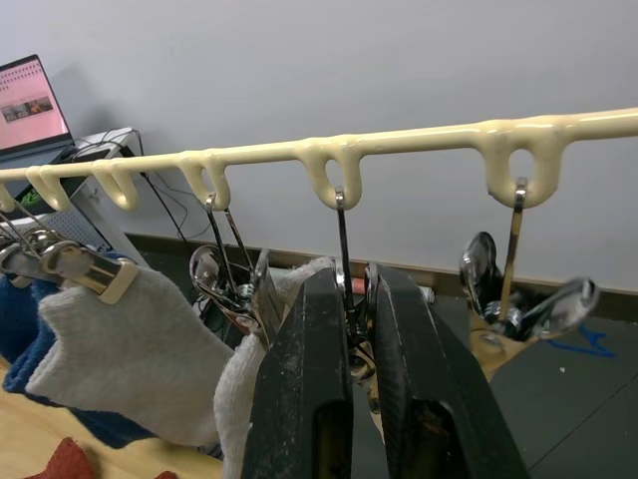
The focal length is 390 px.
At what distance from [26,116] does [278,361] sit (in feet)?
4.539

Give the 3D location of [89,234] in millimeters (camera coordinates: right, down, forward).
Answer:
(-571, -7, 963)

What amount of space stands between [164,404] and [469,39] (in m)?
0.750

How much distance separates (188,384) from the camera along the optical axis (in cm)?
23.9

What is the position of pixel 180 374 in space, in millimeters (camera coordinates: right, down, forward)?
(-83, 83, 233)

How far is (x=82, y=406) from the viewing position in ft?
0.670

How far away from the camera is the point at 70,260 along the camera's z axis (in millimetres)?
167

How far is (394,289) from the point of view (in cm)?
8.5

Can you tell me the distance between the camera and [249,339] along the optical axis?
12.5 cm

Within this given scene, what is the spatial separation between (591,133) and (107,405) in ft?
0.809

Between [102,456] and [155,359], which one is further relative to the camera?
[102,456]

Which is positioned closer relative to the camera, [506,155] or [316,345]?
[316,345]

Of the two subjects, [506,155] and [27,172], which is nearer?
[506,155]

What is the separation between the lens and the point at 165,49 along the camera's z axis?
94.9cm

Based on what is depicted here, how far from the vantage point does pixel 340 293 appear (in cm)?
8.6

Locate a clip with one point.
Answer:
(343, 261)

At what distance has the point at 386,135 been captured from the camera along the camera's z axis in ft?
0.306
